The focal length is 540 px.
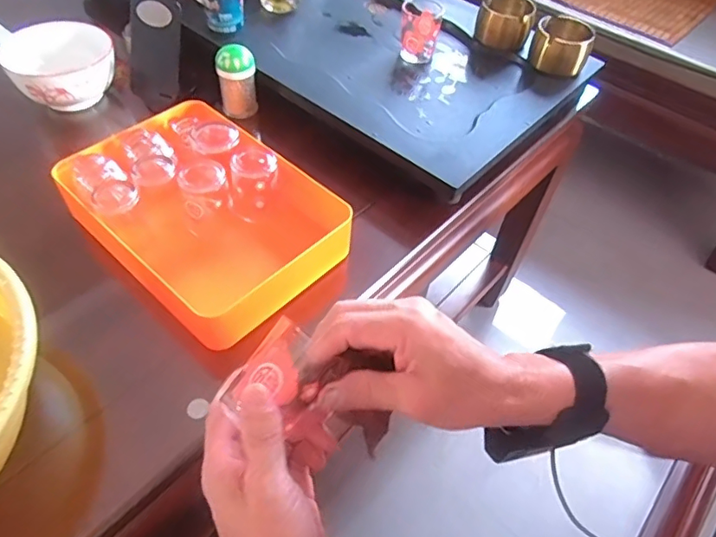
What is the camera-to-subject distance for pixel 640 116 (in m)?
1.233

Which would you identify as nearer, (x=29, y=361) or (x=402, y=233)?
(x=29, y=361)

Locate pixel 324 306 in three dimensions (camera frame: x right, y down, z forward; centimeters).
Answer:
(-3.9, 4.3, 62.0)

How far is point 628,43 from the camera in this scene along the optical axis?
1169 mm

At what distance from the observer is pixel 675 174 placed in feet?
4.820

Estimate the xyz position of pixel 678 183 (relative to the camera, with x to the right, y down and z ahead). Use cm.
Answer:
(87.3, -23.3, 147.6)

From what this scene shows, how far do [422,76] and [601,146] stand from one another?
1022mm

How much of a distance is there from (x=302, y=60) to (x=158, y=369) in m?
0.447

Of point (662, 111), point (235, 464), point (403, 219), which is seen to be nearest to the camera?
point (235, 464)

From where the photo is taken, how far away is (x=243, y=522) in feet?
0.971

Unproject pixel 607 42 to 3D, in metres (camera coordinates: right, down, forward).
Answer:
(0.547, -0.497, 1.187)

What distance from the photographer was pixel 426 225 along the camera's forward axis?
684 mm

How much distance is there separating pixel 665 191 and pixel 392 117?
45.82 inches

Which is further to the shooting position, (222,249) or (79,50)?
(79,50)

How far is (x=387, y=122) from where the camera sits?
25.61 inches

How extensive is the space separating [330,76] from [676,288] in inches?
39.31

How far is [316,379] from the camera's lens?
0.329m

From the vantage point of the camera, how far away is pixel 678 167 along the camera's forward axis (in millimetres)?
1454

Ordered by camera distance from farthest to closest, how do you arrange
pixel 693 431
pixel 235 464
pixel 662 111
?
pixel 662 111 > pixel 693 431 > pixel 235 464

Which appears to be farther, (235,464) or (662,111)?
(662,111)

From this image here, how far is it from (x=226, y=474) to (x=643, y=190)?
1547mm

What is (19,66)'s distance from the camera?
0.700 meters

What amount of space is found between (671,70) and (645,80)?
0.054 metres
